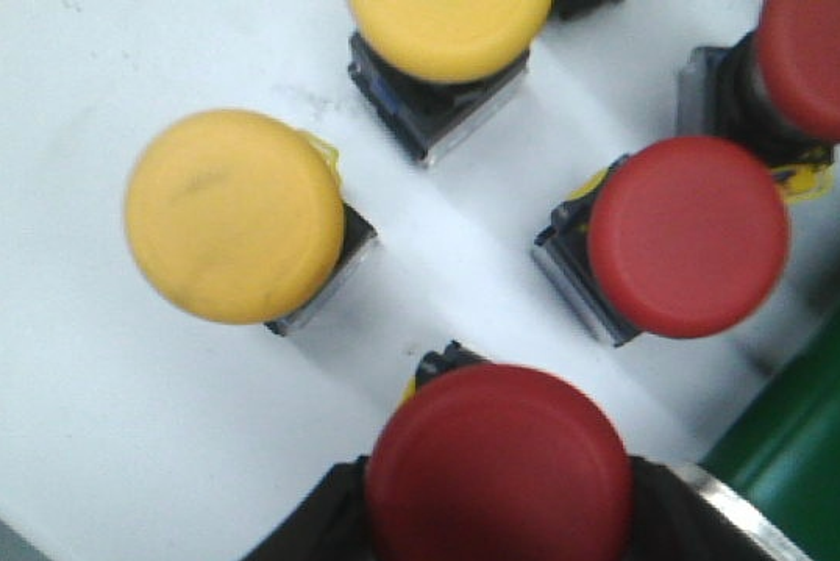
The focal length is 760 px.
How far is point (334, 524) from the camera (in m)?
0.10
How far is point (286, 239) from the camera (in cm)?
13.9
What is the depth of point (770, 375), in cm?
22.6
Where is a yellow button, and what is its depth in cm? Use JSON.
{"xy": [234, 207], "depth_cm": 13.8}
